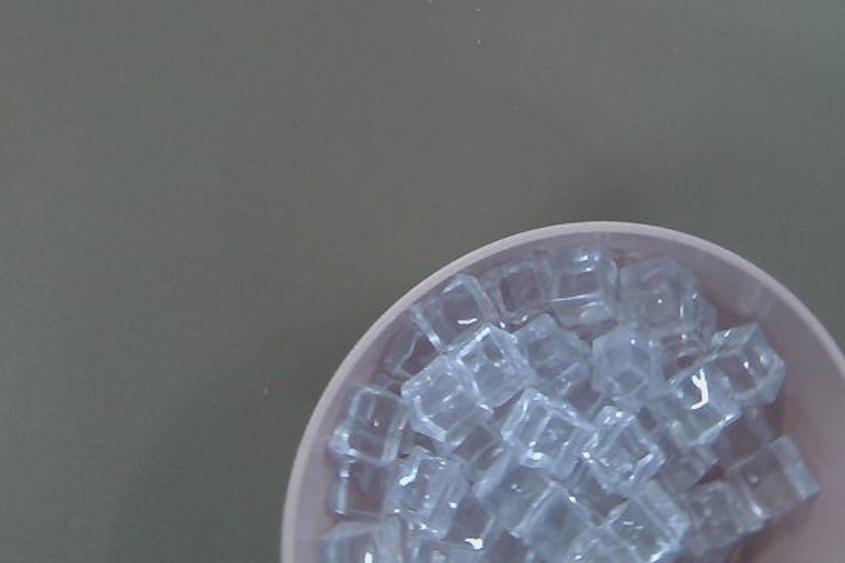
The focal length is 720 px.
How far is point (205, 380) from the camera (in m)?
0.31
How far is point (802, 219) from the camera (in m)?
0.34
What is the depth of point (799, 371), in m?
0.26
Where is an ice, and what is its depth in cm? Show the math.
Pixel: (367, 433)
Endpoints: (358, 458), (388, 392)
Size in pixels = √((388 - 358)² + (458 - 392)²) = 72 px
Actual size ≈ 2.4 cm
Depth = focal length × actual size / size in pixels = 720 × 2.4 / 72 = 24.0 cm
